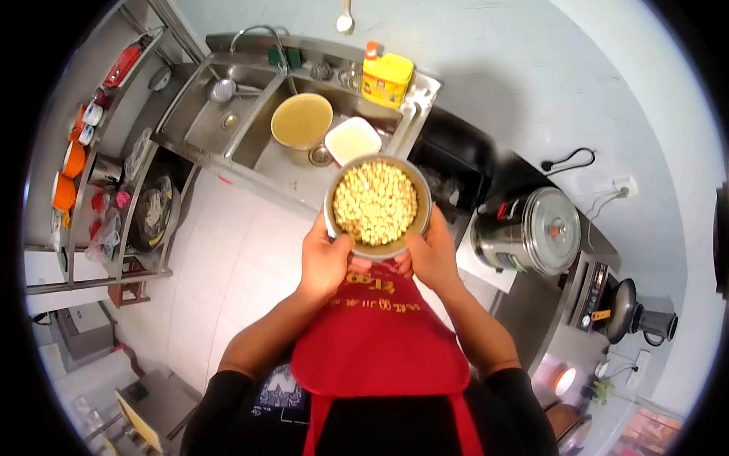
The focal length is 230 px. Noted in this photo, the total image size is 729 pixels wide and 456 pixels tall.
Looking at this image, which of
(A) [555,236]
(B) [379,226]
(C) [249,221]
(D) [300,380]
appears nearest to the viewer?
(D) [300,380]

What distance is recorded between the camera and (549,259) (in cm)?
75.4

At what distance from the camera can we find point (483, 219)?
1.224 metres

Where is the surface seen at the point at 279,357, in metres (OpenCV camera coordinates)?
(-0.141, 0.168, 0.283)

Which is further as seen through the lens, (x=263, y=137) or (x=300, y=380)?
(x=263, y=137)

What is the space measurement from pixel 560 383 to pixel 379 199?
4.183 ft

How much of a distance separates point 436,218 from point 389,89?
1.702 ft

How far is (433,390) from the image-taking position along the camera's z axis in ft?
0.666

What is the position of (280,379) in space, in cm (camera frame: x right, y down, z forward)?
(-10.7, 15.3, 20.6)

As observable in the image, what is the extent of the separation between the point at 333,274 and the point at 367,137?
693 millimetres

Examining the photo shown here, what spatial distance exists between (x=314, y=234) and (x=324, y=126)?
669 mm

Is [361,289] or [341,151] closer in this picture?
[361,289]

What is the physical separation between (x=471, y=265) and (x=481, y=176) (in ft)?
1.692

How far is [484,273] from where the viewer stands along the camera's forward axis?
1.247 m

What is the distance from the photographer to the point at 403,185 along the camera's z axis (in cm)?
37.4

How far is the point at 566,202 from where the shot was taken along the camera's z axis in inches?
30.54

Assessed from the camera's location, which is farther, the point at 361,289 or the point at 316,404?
the point at 361,289

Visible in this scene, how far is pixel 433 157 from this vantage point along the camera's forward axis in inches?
46.92

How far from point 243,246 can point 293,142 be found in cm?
92.0

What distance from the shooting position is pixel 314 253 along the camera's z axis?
311 millimetres

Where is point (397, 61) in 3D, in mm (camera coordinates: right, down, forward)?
(56, -509, 520)

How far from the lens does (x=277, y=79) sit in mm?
688

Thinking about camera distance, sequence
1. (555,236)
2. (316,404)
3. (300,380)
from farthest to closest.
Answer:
(555,236) > (300,380) > (316,404)
